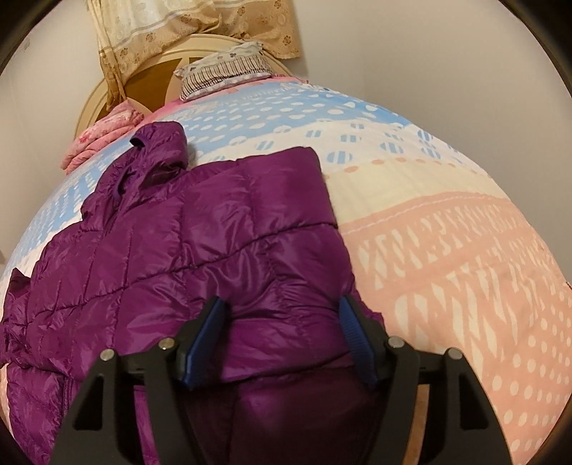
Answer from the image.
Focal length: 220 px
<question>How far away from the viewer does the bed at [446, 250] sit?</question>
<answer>Roughly 117 mm.</answer>
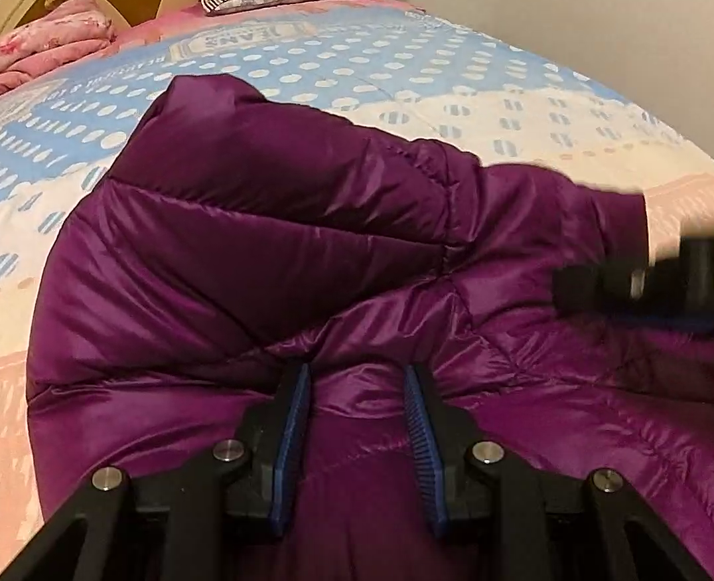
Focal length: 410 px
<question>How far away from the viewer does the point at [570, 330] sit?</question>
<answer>Roughly 136 mm.</answer>
